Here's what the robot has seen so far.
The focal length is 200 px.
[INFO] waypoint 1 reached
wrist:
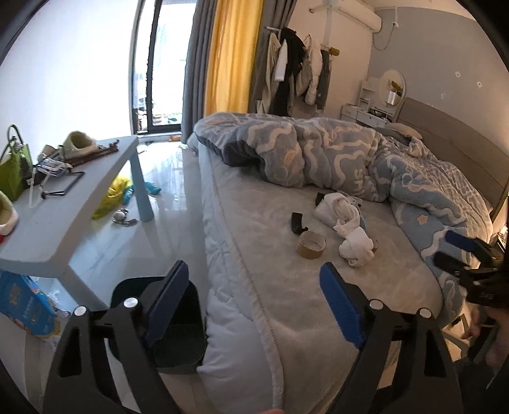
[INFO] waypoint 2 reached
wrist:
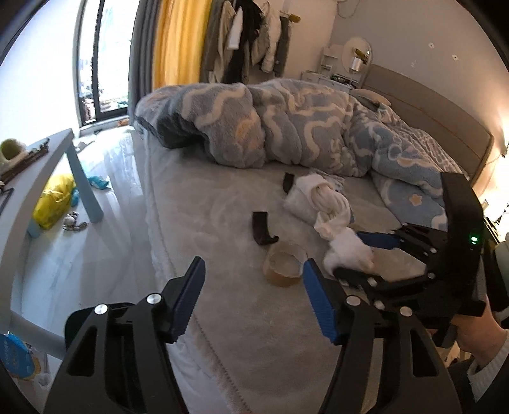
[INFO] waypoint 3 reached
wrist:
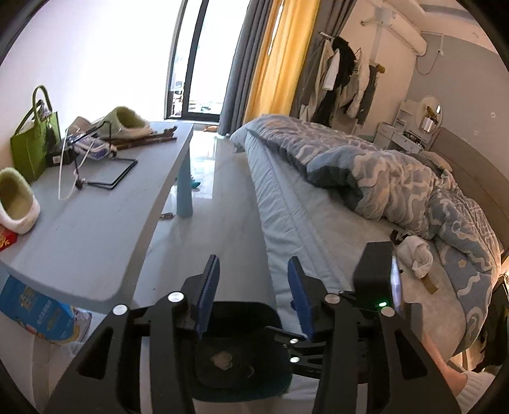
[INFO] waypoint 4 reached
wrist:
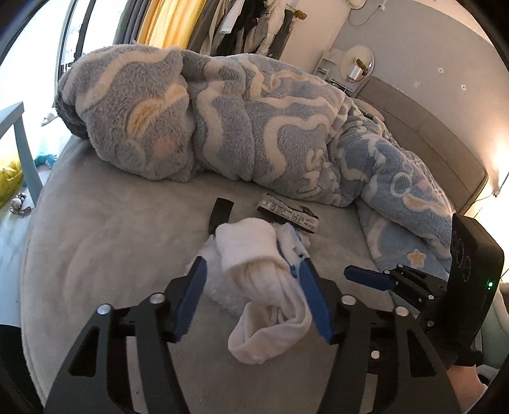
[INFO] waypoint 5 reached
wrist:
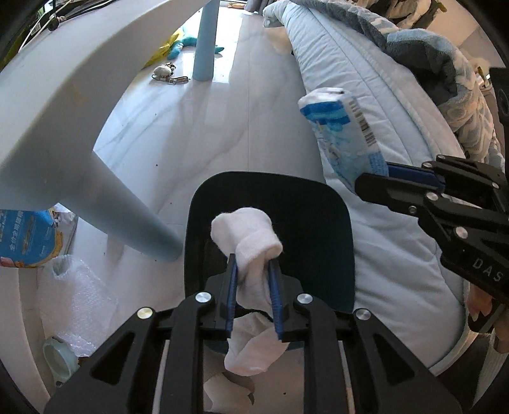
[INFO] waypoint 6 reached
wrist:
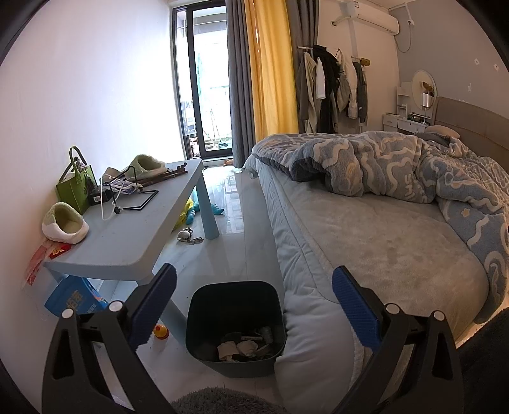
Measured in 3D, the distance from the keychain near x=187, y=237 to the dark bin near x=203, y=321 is 0.70 metres.
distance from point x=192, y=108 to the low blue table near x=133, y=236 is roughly 2.20 metres
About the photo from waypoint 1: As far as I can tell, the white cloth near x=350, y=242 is 0.29 metres from the camera.
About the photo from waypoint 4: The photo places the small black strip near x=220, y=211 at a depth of 0.21 metres.
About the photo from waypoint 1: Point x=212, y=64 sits 1.46 metres from the camera.
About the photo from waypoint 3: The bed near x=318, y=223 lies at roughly 0.42 metres from the camera.
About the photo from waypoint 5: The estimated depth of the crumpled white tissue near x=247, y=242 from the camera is 0.11 metres.
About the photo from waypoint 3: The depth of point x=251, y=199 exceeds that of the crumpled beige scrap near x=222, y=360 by 0.71 metres.
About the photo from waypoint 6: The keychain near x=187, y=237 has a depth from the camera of 1.11 metres.
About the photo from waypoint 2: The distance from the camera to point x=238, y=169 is 0.37 metres.
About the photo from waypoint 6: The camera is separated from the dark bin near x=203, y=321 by 0.48 metres.
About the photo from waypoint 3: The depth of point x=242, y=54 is 1.37 metres.
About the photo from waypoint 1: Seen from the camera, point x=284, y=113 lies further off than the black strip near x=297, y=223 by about 1.50 metres.
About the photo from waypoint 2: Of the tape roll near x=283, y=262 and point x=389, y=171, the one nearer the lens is the tape roll near x=283, y=262.
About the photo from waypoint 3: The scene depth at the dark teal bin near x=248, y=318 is 0.44 metres.
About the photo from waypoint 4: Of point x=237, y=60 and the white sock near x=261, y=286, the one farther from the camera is point x=237, y=60.
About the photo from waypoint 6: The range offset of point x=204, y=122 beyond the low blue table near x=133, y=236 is 1.83 metres.
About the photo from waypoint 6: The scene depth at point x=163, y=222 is 0.45 metres.
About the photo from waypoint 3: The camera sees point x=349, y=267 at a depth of 0.32 metres.
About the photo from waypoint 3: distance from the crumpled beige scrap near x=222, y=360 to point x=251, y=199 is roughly 0.88 metres
